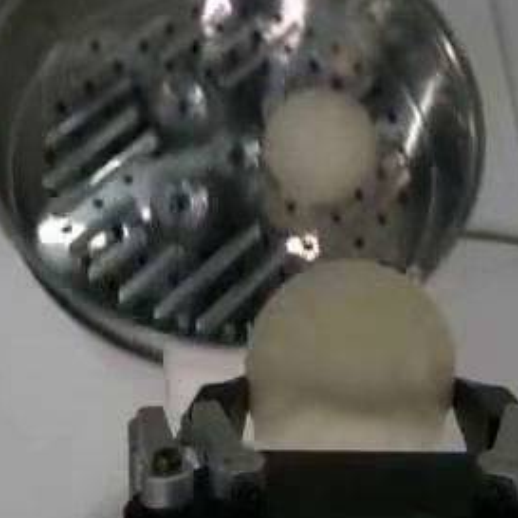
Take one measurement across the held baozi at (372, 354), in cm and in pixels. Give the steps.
Actual size: about 7.8 cm
Edge pixels: (247, 354), (456, 354)
Apparent size = 456 - 247 = 209 px
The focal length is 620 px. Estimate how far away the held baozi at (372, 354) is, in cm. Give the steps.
Distance from the camera = focal length * actual size / apparent size = 620 * 7.8 / 209 = 23.1 cm
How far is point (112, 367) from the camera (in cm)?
49.6
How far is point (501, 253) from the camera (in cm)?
59.3
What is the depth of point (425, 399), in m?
0.222
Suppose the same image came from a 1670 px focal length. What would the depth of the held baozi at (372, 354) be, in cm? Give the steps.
Distance from the camera = focal length * actual size / apparent size = 1670 * 7.8 / 209 = 62.3 cm
